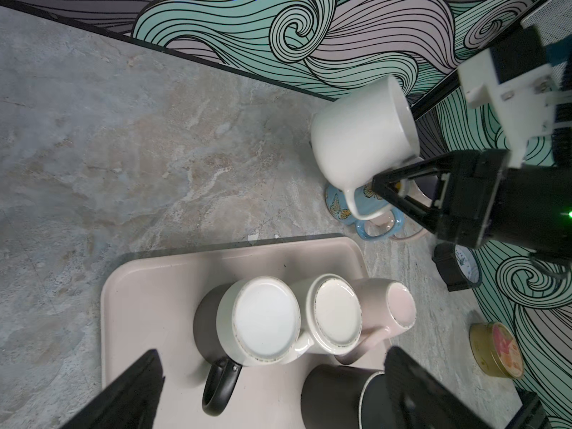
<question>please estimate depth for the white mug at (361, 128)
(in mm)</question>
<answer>233 mm</answer>
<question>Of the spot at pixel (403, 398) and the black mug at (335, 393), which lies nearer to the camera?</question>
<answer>The spot at pixel (403, 398)</answer>
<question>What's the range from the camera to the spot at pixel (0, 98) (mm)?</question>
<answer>252 mm</answer>
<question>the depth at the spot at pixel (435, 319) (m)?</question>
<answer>0.492 m</answer>
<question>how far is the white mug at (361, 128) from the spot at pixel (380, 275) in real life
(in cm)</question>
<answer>30.9 cm</answer>
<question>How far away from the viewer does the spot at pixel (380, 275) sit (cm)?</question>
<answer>46.0 cm</answer>
